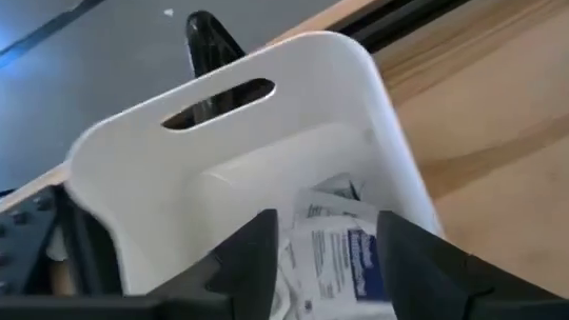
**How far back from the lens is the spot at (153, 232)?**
18.9 cm

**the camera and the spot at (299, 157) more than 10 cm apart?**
yep

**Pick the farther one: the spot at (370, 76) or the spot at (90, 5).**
the spot at (90, 5)

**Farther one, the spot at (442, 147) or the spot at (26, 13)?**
the spot at (26, 13)

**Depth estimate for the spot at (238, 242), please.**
8.0 cm

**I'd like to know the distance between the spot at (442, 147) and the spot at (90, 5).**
184.3 cm

